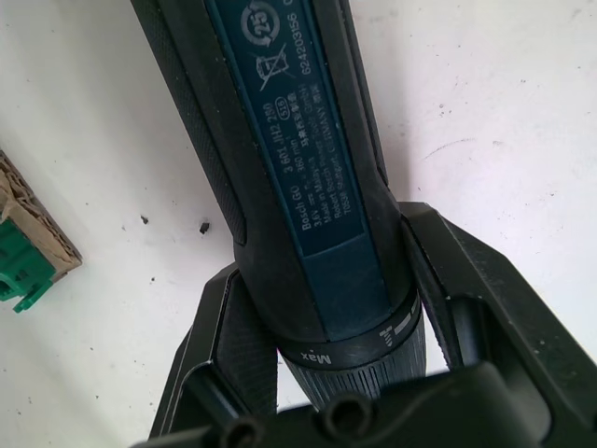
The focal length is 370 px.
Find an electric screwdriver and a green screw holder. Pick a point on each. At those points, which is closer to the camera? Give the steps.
Electric screwdriver: pixel (264, 77), depth ≈ 5.9 cm
Green screw holder: pixel (28, 271), depth ≈ 10.8 cm
Compare the depths: 5.9 < 10.8
Answer: electric screwdriver
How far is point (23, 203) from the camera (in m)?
0.10
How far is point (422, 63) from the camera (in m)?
0.09
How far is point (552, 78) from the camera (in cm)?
8.8
